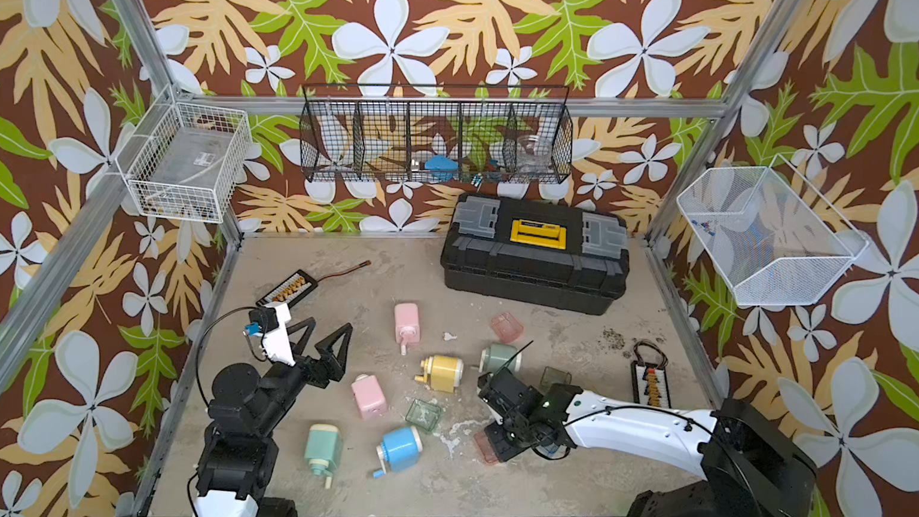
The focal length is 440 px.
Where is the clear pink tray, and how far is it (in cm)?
(507, 329), 103.5 cm
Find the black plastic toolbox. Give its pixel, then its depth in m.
(558, 254), 0.954 m
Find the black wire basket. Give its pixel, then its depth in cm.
(467, 135), 99.2 cm
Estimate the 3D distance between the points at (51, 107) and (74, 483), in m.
0.570
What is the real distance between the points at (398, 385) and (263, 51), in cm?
73.9
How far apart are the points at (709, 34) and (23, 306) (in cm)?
123.4
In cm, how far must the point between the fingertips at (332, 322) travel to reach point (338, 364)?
9.0
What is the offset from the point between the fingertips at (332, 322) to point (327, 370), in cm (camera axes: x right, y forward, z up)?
0.7, -6.5, -6.6
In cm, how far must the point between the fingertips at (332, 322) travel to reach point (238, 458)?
24.3
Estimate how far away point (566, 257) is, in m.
0.943
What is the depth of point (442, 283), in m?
1.117
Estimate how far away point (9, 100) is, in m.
0.582
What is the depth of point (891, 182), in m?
0.618
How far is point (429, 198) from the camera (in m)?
1.175
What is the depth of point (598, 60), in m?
0.889
